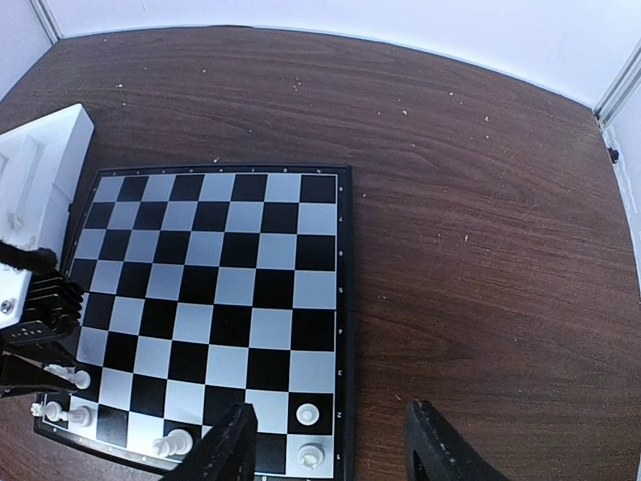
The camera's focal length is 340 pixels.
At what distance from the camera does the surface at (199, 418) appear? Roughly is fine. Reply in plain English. The surface at (199, 418) is at a depth of 8 inches.
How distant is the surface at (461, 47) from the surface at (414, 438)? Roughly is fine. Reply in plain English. The surface at (461, 47) lies at a distance from the surface at (414, 438) of about 22 inches.
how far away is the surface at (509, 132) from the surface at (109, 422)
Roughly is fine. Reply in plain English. The 3D distance between the surface at (109, 422) and the surface at (509, 132) comes to 21 inches.
